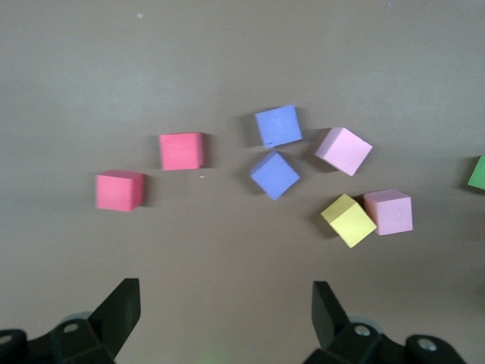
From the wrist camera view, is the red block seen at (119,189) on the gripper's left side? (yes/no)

yes

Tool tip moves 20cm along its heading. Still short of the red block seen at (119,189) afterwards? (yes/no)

yes

